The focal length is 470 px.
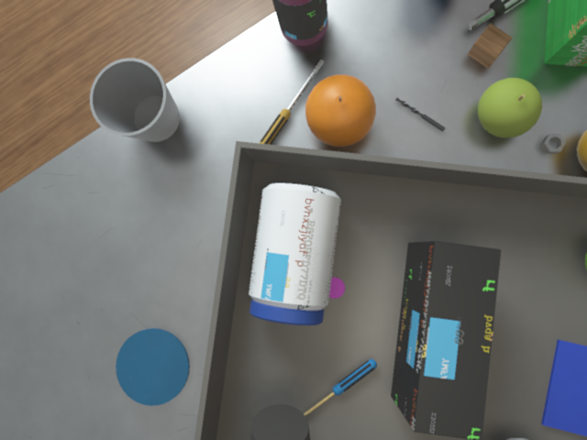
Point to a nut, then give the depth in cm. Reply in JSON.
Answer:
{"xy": [559, 141], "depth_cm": 50.0}

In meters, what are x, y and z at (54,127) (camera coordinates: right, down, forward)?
(-0.624, -0.241, 1.217)

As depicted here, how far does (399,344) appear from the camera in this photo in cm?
48.6

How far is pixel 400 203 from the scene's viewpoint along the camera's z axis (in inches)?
20.26

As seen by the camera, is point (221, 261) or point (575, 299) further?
point (575, 299)

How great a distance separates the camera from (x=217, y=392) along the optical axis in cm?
49.5

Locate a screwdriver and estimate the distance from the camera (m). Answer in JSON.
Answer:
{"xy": [348, 381], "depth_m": 0.495}

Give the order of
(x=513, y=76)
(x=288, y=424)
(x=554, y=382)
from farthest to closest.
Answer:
(x=513, y=76) > (x=554, y=382) > (x=288, y=424)

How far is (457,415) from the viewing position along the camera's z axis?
1.312 feet

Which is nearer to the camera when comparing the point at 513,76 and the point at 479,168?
the point at 479,168

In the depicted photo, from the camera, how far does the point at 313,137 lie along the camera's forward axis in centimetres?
53.3

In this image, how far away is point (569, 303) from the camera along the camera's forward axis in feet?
1.603

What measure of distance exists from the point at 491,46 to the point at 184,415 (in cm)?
52.3

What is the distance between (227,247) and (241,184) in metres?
0.071

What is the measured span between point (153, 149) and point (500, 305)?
0.427 m

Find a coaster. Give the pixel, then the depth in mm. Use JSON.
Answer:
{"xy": [152, 367], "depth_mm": 528}

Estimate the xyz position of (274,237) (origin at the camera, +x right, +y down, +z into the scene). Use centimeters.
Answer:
(-1.8, 1.7, 44.7)

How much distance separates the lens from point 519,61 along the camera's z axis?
0.516m

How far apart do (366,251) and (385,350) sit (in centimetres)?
10.9

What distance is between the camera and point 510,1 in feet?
1.656
